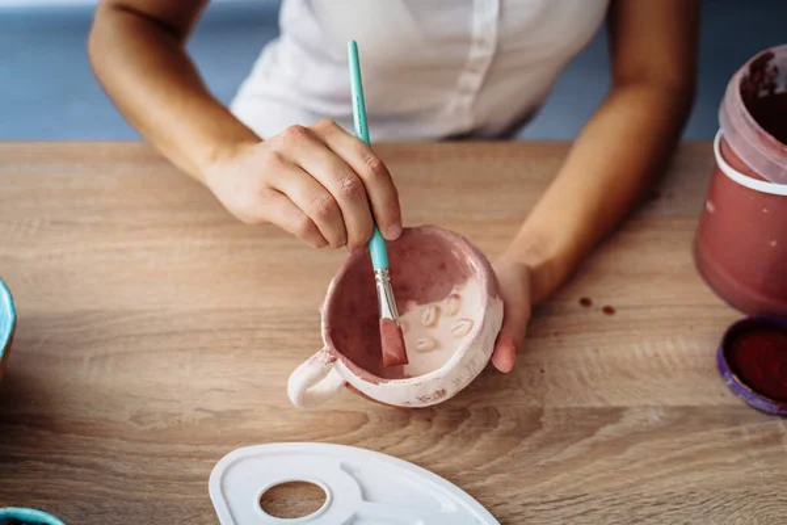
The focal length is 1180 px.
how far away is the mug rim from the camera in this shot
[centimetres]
About 60.7 centimeters.

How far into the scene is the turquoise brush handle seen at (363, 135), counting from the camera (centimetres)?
About 63.8 centimeters.

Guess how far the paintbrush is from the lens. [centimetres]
About 63.5 centimeters.

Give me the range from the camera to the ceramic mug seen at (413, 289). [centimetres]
About 67.9 centimeters.

